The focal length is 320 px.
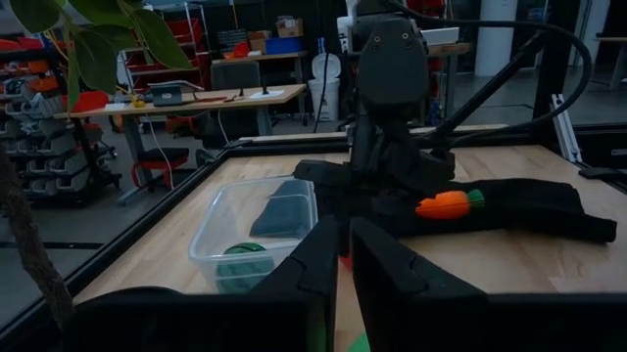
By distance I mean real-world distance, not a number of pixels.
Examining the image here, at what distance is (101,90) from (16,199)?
0.062 meters

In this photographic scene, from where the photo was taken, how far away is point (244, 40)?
5.025 meters

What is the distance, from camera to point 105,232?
2.349 m

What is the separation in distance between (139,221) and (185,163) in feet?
8.646

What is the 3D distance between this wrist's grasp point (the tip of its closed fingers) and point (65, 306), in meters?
0.154

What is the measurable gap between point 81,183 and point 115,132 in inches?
58.60

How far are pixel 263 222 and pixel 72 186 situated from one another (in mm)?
3075

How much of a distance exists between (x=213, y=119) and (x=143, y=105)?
0.604 metres

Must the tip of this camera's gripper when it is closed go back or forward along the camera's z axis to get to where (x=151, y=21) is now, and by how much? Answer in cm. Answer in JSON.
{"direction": "forward", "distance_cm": 4.0}

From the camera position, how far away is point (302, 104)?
483.0 centimetres

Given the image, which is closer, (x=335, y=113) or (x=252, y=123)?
(x=252, y=123)

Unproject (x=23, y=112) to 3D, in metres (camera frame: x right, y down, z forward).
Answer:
(-2.305, -0.523, 2.472)

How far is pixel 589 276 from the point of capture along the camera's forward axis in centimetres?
33.2

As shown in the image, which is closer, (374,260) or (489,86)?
(374,260)

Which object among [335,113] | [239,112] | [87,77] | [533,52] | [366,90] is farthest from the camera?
[335,113]

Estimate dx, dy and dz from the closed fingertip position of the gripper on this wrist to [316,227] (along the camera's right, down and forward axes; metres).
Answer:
(-0.010, -0.005, -0.016)

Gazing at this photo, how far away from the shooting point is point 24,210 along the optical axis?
5.49 inches

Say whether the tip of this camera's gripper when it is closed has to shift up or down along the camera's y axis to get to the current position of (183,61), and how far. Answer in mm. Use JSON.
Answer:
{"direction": "up", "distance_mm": 76}

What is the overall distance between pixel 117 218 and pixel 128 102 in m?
0.944

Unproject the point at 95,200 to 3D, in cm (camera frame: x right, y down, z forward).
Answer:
(-203.9, 20.2, 290.9)

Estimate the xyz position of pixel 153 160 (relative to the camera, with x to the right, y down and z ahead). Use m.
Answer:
(-1.424, -0.161, 2.768)

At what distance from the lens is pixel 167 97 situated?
87.94 inches

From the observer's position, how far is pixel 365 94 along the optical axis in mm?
277

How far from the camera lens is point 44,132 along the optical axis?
2.556 metres

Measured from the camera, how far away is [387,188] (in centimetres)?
36.5

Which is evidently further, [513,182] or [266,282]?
[513,182]

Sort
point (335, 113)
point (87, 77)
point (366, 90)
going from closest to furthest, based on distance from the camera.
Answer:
point (87, 77) < point (366, 90) < point (335, 113)
